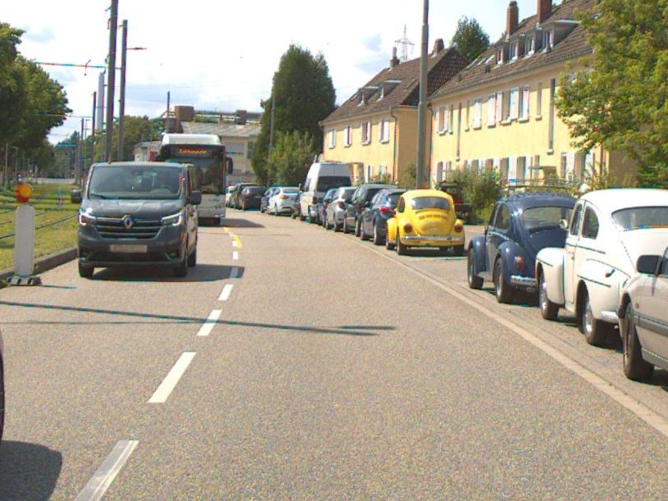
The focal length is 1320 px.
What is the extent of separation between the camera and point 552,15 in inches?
2558

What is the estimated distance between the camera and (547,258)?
618 inches

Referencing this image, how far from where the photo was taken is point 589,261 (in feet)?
43.8

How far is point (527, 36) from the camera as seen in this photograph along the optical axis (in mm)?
59853

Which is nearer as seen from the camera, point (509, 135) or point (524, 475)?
point (524, 475)

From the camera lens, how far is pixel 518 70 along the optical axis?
56.5m

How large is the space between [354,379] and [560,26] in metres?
47.2

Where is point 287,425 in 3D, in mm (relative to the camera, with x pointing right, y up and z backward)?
(-303, -1101, -8815)

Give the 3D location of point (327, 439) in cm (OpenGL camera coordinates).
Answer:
(-4, -111, -825)

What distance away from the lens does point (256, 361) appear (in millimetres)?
12032

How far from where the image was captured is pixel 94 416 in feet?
30.2

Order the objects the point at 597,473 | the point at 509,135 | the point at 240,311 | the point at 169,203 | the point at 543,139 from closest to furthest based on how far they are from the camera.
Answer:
the point at 597,473 < the point at 240,311 < the point at 169,203 < the point at 543,139 < the point at 509,135

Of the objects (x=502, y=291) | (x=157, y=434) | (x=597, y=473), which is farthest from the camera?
(x=502, y=291)

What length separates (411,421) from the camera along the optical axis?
8948mm

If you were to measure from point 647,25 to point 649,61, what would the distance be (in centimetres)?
208

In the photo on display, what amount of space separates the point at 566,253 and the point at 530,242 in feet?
8.63

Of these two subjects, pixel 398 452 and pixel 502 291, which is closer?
pixel 398 452

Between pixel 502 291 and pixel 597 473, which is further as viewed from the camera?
pixel 502 291

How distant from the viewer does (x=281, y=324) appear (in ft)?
50.2

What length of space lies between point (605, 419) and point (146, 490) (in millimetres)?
3553

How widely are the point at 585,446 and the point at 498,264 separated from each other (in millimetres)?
10538

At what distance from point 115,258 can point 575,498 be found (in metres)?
17.1

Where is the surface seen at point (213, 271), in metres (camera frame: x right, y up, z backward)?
(-2.20, -0.37, -24.45)
